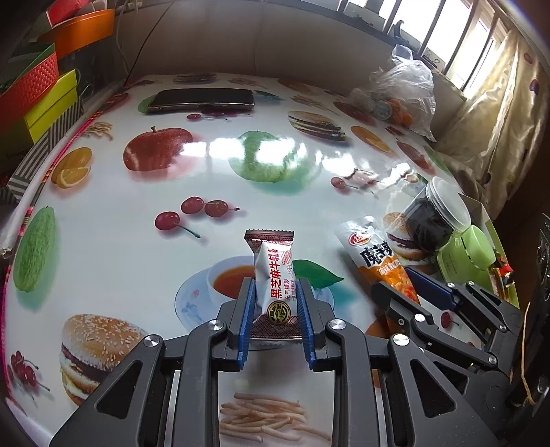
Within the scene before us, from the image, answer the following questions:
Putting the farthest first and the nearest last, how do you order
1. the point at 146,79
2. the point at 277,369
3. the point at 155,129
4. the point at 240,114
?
the point at 146,79
the point at 240,114
the point at 155,129
the point at 277,369

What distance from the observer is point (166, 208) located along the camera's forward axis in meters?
0.158

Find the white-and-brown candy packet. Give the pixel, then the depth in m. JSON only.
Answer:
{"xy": [273, 275], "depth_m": 0.116}

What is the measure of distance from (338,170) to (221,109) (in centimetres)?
18.3

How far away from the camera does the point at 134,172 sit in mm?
170

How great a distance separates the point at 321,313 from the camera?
87 millimetres

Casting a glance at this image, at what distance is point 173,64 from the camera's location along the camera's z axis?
328 millimetres

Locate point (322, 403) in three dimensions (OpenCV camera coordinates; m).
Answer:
(0.033, 0.116, 0.104)

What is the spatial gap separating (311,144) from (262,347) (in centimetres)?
23.2

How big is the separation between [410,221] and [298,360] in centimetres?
19.0

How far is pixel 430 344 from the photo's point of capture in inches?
3.11

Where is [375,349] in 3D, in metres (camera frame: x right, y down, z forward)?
(0.040, 0.046, 0.066)

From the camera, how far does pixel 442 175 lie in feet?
1.098

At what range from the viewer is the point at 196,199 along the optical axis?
0.169 meters

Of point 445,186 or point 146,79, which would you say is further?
point 146,79

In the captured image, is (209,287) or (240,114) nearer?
(209,287)

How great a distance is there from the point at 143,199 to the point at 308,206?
0.487 feet

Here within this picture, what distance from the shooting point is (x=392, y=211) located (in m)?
0.218
